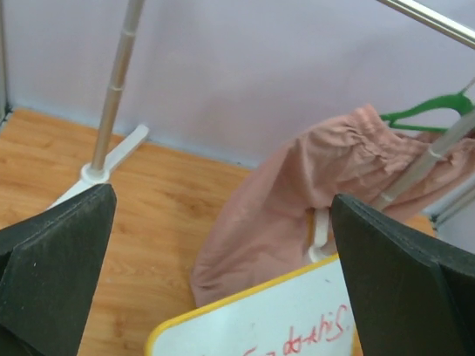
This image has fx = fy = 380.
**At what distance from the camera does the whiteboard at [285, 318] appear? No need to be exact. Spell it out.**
forty-nine centimetres

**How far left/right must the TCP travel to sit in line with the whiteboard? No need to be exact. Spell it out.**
right: eight centimetres

